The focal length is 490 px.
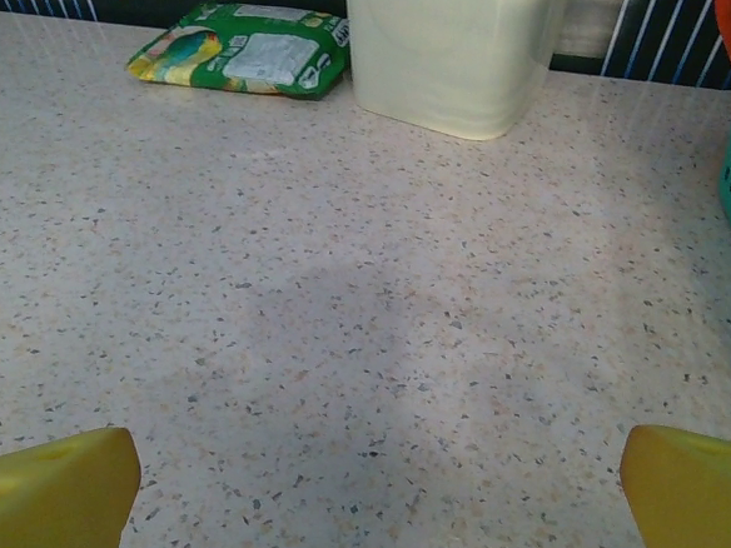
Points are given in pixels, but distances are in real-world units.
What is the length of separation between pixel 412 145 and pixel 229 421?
20.8 centimetres

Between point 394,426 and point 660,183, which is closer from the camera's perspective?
point 394,426

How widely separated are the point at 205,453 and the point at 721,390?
0.658ft

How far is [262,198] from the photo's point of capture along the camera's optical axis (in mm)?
282

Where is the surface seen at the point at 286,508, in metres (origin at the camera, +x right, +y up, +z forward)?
(-0.027, -0.079, 0.165)

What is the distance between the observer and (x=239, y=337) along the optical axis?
0.21m

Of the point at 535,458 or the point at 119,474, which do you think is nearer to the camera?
the point at 119,474

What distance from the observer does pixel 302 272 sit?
0.24 metres

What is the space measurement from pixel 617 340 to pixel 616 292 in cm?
2.9

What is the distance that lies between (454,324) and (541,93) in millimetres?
236

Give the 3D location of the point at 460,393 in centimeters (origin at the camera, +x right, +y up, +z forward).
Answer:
(3.7, -4.7, 19.3)

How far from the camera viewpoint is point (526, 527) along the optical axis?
0.16 meters

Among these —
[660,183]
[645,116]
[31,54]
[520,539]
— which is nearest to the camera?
[520,539]

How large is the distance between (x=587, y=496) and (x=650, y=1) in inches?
14.43

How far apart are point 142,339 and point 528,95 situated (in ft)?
0.93

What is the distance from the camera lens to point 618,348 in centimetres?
20.6

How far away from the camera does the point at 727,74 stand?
0.38m

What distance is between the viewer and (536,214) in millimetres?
268

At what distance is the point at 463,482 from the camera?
6.68 inches

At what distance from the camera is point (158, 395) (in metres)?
0.20

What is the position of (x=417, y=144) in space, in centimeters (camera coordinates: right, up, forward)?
(3.4, 8.4, 31.8)

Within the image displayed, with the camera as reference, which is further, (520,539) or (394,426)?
(394,426)

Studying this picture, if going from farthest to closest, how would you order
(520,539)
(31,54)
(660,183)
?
(31,54) → (660,183) → (520,539)
